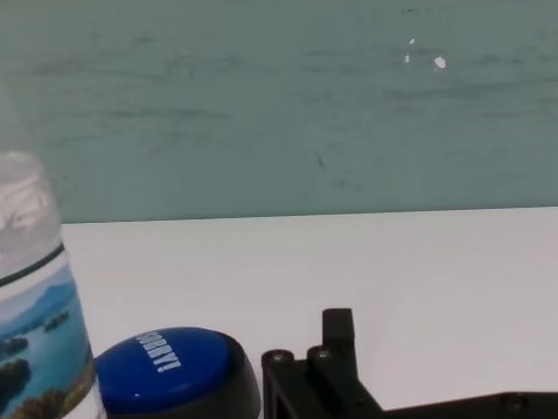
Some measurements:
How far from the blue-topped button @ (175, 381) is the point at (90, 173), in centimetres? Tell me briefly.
Roughly 41.1 cm in a straight line.
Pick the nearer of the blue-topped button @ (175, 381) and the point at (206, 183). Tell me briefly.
I'd say the blue-topped button @ (175, 381).
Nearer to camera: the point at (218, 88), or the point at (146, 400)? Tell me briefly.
The nearer one is the point at (146, 400).
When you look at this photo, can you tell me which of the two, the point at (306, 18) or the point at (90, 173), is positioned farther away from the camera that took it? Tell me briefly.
the point at (90, 173)
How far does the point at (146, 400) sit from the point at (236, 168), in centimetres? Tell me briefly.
Just about 36.3 cm.
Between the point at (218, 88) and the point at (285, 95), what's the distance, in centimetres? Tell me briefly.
~6.0 cm
